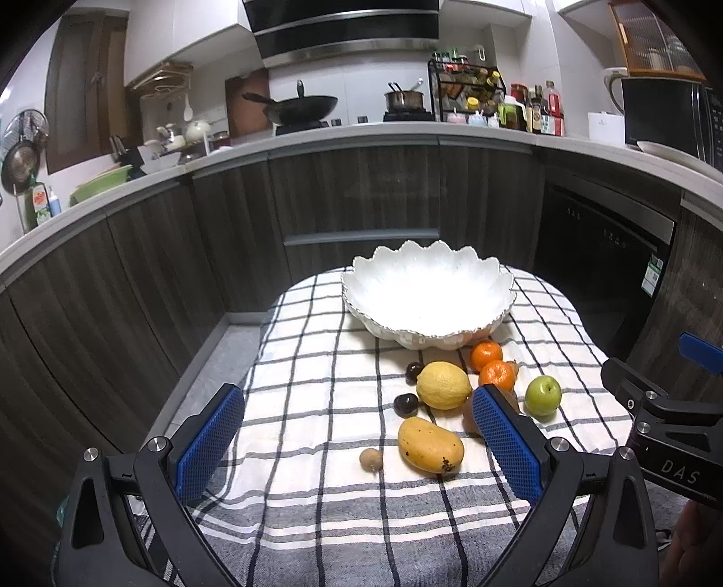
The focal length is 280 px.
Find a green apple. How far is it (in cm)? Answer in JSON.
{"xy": [542, 395], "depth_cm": 25.0}
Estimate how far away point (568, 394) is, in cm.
27.9
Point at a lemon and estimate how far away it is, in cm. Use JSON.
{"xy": [444, 385], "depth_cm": 27.9}
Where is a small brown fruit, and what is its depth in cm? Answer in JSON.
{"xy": [371, 459], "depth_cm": 23.9}
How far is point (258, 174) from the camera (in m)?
0.881
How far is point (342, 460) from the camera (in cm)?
25.8
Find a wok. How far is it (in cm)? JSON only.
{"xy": [298, 106], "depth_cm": 87.5}
